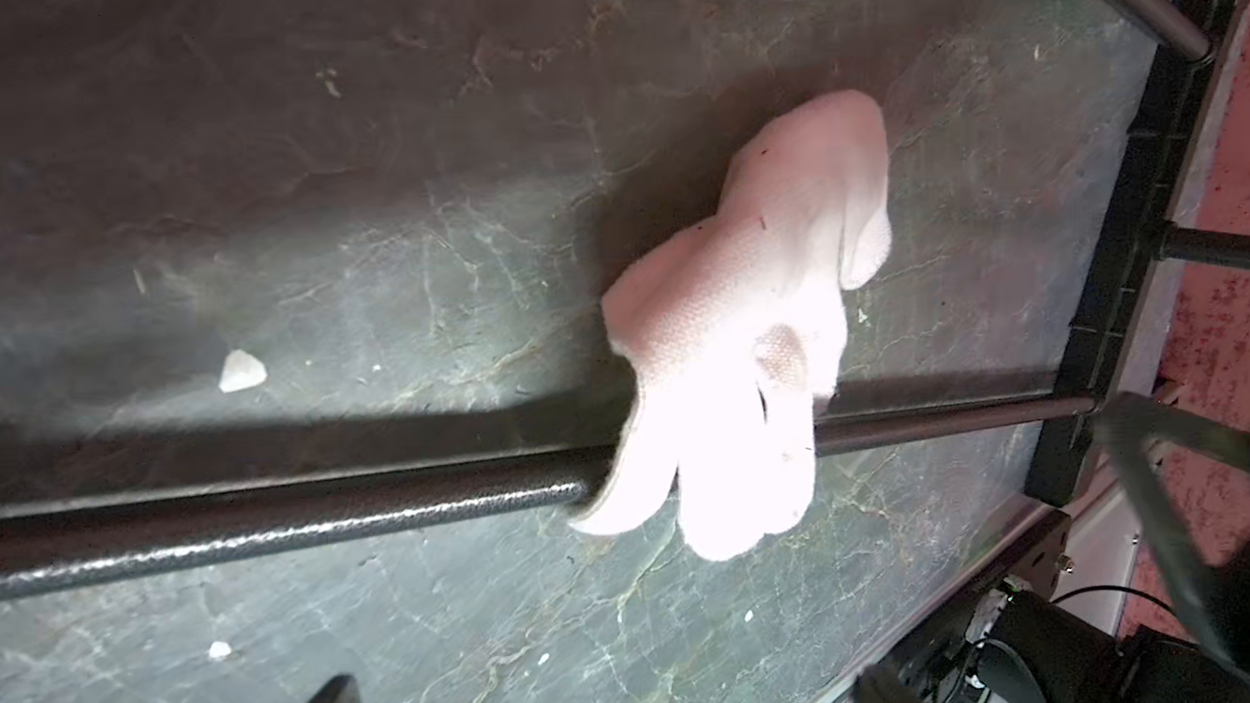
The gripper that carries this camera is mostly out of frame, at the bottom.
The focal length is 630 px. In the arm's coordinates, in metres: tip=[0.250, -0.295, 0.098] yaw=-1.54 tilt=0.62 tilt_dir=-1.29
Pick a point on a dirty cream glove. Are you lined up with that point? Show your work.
Dirty cream glove: at (724, 315)
Where the gripper would land if lowered vertically: (447, 496)
Gap right in the image: about 0.070 m
Gap up in the image: about 0.033 m
Image right, in the arm's axes = (cos(yaw), sin(yaw)) = (cos(-1.54), sin(-1.54)) = (0.031, -1.000)
Image up, in the arm's axes = (-sin(yaw), cos(yaw)) = (1.000, 0.031)
Move = gap right * image right + gap up * image up = 0.070 * (0.031, -1.000) + 0.033 * (1.000, 0.031) = (0.035, -0.069) m
Target = tip + move = (0.250, -0.295) + (0.035, -0.069) = (0.285, -0.364) m
Distance to move = sqrt(0.035^2 + (-0.069)^2) = 0.077 m
Lined up (within 0.02 m)? 0.077 >= 0.02, so no
